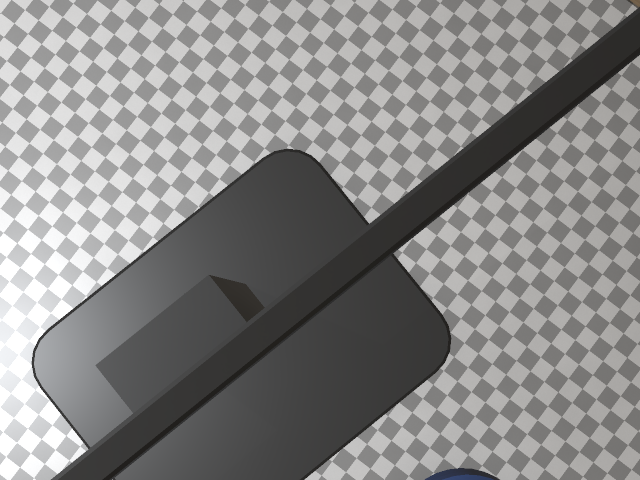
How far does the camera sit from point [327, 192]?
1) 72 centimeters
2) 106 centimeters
1
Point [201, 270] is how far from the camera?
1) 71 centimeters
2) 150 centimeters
1
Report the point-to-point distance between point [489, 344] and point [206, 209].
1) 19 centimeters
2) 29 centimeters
1
